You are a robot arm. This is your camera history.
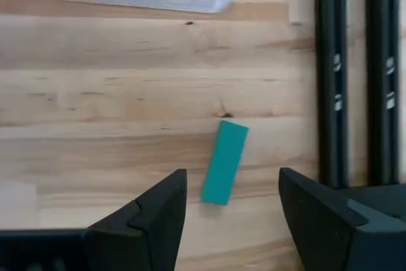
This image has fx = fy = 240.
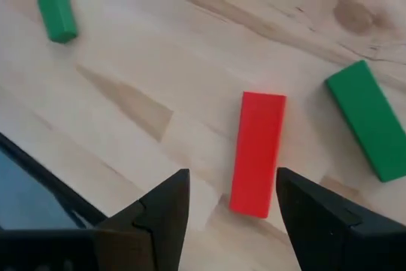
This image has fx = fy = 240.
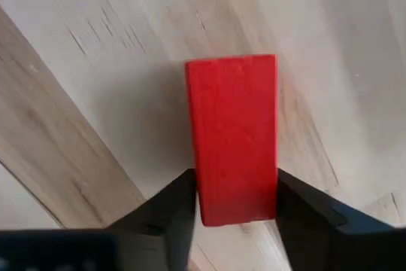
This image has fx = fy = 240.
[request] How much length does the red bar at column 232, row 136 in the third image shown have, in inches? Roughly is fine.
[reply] roughly 2in
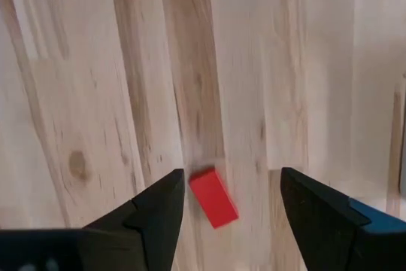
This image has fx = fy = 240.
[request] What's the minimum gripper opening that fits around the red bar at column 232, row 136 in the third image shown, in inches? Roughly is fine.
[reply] roughly 1in
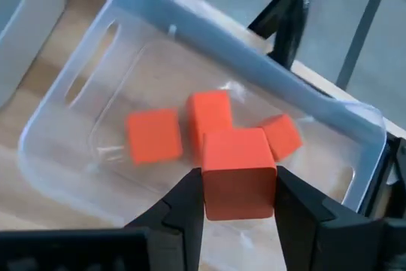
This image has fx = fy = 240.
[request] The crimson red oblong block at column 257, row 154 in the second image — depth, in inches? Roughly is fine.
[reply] roughly 7in
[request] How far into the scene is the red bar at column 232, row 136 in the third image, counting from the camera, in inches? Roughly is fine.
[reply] roughly 3in
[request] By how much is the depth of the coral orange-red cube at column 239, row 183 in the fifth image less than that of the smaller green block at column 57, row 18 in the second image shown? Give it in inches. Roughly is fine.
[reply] 5in
